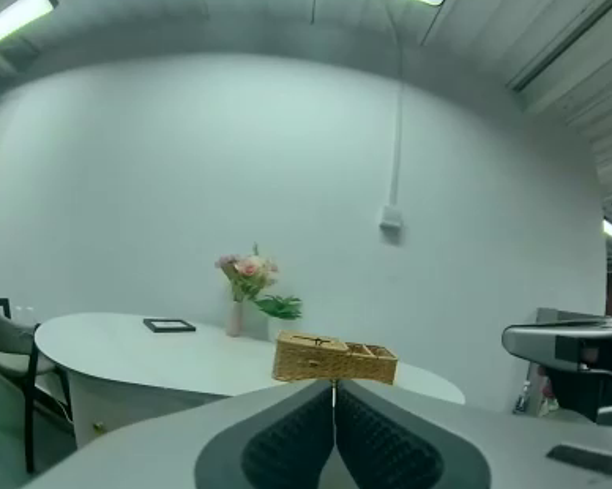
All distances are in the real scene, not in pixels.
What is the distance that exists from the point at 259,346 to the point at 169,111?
126.8 centimetres

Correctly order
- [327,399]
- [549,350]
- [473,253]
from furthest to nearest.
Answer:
[473,253] > [549,350] > [327,399]

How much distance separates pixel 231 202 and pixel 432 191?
0.983m

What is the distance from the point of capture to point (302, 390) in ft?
0.300

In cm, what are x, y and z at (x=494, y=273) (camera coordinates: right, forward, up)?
(101.6, 105.4, -14.4)

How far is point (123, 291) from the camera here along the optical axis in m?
0.983

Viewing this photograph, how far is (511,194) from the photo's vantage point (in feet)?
3.741

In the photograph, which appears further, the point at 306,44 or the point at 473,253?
the point at 306,44

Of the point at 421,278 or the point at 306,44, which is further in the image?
the point at 306,44

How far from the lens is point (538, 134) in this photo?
1.247 meters

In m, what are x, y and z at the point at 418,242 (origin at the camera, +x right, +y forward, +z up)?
(0.536, 1.062, 0.017)

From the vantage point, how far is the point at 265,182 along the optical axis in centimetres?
108.0

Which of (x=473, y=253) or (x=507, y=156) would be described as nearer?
(x=473, y=253)

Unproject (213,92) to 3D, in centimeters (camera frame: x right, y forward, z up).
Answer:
(-50.8, 116.4, 82.2)

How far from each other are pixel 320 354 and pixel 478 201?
1201 mm

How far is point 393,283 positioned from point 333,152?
2.245 feet

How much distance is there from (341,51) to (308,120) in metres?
0.601

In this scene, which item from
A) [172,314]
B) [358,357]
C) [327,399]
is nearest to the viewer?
[327,399]

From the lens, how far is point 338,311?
993mm

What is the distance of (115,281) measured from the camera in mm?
990

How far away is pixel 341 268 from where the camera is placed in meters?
1.026

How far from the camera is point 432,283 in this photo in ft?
3.384

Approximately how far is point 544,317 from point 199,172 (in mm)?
2067
